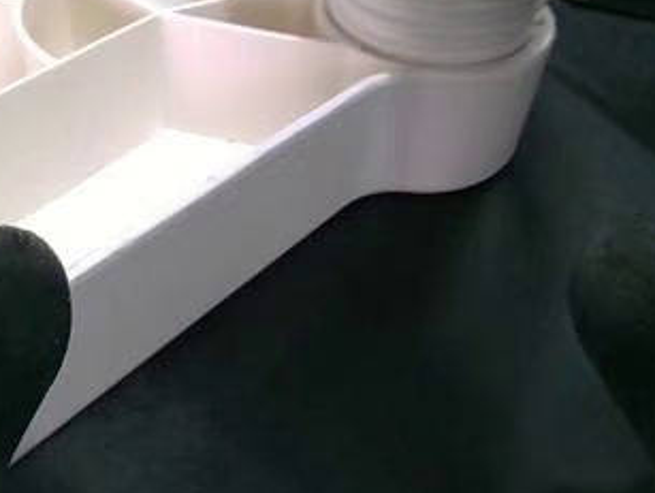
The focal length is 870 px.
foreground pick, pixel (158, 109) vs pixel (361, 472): pixel (361, 472)
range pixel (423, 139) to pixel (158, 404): 7.4 centimeters
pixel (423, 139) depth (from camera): 17.8 centimeters
